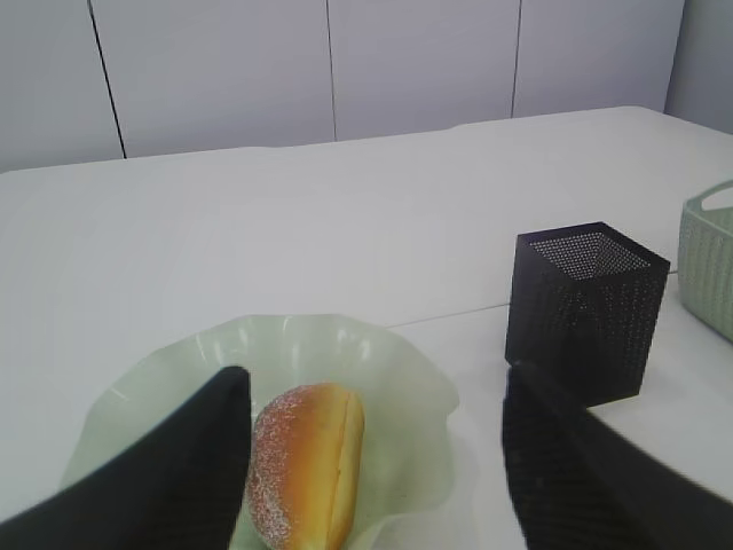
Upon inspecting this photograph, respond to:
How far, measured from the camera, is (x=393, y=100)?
1114 millimetres

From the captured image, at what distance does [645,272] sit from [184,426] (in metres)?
0.339

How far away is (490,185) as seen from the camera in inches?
31.99

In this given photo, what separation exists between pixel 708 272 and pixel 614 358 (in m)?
0.146

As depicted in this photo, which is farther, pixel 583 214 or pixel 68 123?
pixel 68 123

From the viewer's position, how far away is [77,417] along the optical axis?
414 mm

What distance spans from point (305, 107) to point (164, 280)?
57.7 centimetres

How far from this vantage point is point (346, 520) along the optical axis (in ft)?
0.940

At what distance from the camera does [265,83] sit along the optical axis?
40.67 inches

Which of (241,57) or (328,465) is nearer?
(328,465)

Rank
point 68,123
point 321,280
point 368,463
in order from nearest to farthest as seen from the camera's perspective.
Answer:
point 368,463, point 321,280, point 68,123

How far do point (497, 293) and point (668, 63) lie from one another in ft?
3.230

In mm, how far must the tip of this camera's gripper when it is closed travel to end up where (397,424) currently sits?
254

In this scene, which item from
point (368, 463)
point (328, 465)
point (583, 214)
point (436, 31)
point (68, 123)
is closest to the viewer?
point (328, 465)

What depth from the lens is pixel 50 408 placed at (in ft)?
1.391

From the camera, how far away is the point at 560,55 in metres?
1.164

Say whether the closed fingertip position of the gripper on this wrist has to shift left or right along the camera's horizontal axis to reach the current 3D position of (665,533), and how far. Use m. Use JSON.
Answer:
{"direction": "right", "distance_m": 0.031}

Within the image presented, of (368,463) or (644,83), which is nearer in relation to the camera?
(368,463)

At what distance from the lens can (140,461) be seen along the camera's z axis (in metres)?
0.081

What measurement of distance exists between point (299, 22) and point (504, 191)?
0.502m

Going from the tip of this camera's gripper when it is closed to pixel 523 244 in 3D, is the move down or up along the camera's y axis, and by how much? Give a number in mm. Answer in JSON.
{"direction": "up", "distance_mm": 40}

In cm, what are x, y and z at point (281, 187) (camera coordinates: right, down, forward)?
(-12.8, -10.2, 83.2)

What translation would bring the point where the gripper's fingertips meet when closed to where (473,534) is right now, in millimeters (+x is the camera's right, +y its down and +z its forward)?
(57, 124, 198)

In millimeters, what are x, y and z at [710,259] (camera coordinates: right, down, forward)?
(278, 2, 462)

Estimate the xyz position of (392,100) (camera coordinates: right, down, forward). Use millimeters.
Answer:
(48, -308, 1113)

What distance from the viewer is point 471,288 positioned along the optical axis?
557 mm

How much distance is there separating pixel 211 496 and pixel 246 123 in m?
1.023
